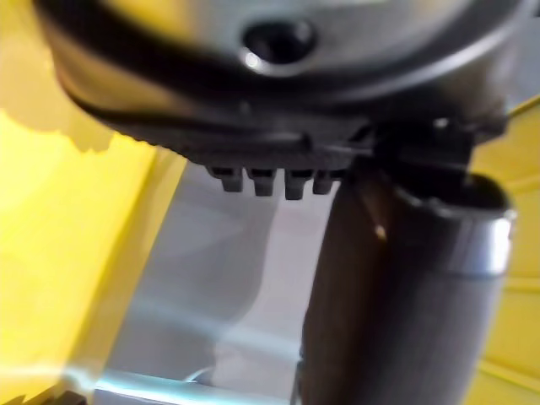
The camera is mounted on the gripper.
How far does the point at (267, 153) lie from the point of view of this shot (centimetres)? 6.9 centimetres.
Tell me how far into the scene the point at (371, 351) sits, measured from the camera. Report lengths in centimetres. 5.3 centimetres.
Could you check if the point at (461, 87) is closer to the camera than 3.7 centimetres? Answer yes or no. No.
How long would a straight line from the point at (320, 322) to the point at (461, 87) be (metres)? 0.064 metres.
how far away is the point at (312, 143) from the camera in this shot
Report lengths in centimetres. 6.1 centimetres.
